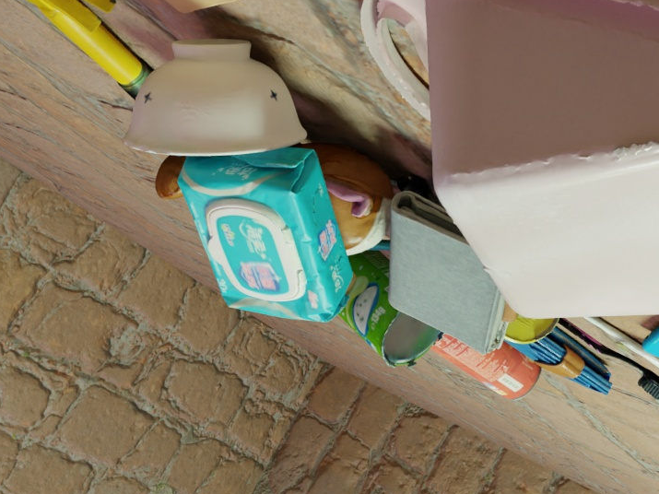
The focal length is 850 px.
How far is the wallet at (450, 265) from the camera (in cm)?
62.4
